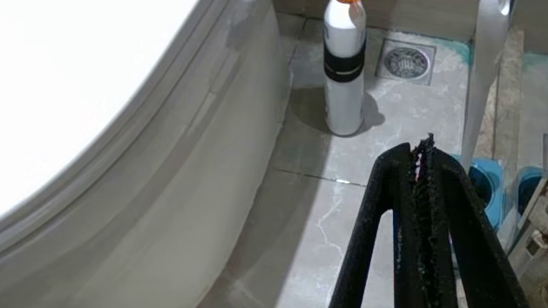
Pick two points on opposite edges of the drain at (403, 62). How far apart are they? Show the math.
Actual span ≈ 8.1 cm
Edges: (383, 62), (429, 62)
Span in pixels = 429 - 383 = 46 px
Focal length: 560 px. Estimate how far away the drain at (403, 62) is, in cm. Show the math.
Distance from the camera = focal length * actual span / span in pixels = 560 * 8.1 / 46 = 98.6 cm
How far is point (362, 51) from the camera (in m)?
0.769
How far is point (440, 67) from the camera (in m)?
0.986
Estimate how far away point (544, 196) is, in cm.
46.6
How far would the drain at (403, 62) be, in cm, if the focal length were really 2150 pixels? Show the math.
Distance from the camera = focal length * actual span / span in pixels = 2150 * 8.1 / 46 = 378.6 cm
